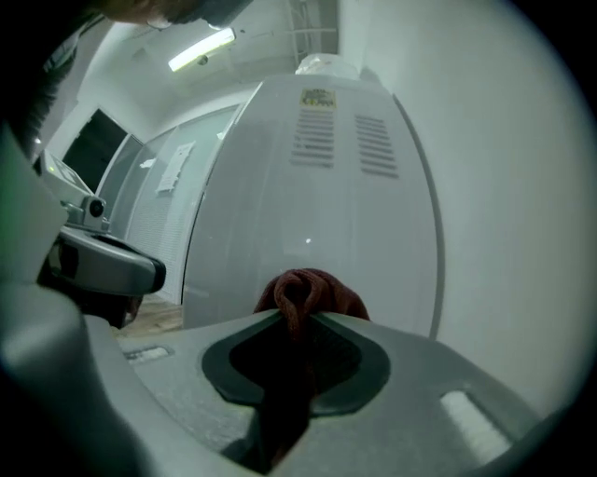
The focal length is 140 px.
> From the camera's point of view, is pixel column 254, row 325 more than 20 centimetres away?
Nope.
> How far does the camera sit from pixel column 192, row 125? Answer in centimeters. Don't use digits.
One hundred forty centimetres.
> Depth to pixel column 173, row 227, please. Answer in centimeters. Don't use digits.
One hundred two centimetres.
